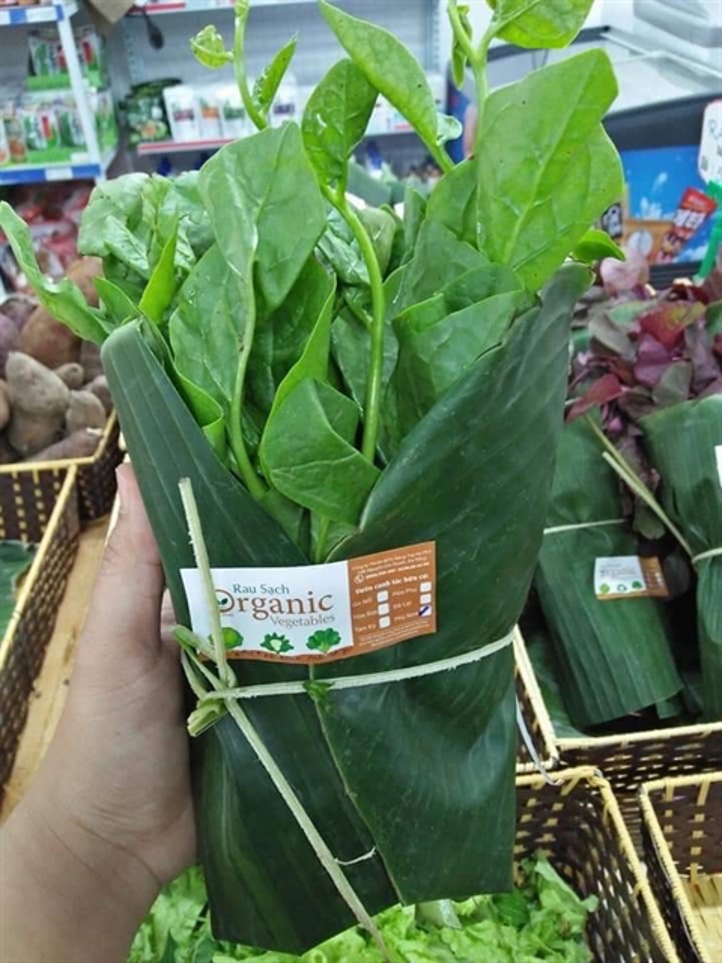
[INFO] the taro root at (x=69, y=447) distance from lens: 1.6 metres
